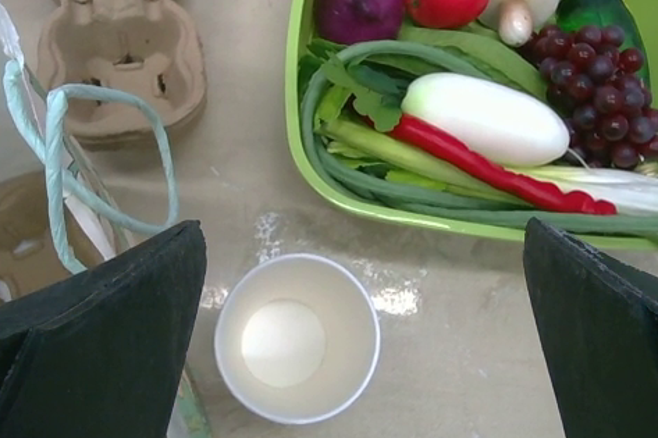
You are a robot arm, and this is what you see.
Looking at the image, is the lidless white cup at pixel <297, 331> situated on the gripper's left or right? left
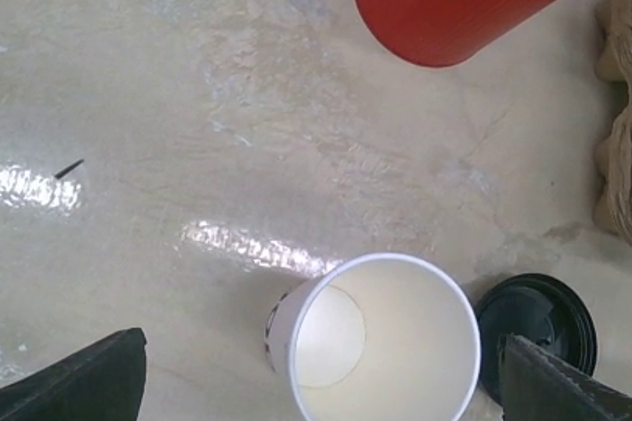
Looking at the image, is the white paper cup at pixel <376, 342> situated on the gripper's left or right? right
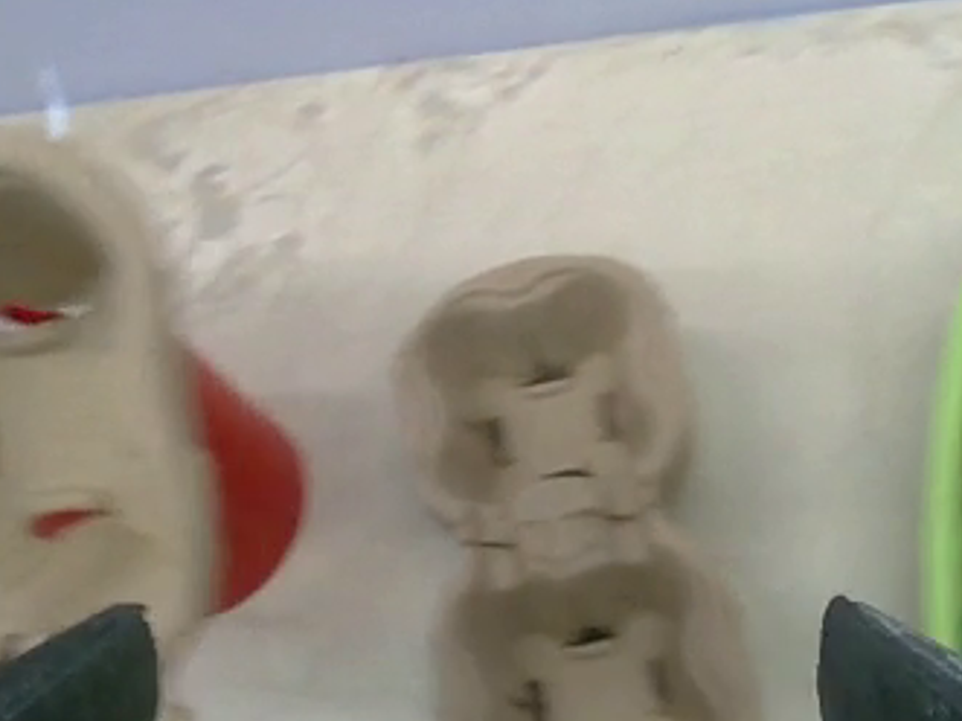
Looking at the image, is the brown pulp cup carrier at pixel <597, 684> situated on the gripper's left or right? right
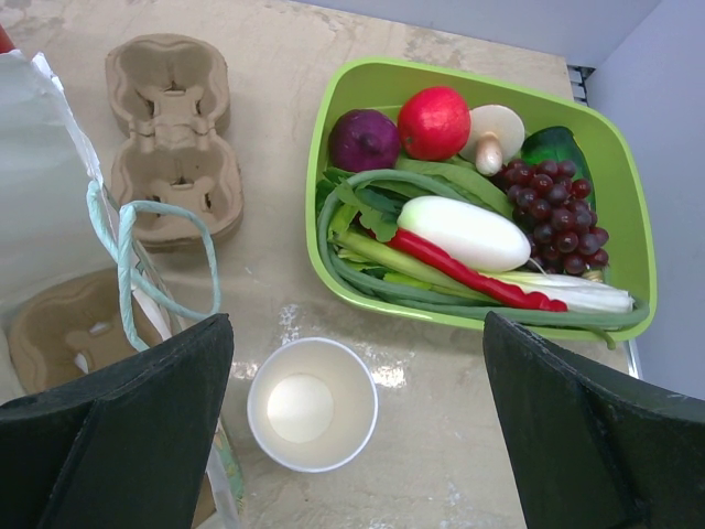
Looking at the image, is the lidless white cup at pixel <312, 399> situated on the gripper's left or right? left
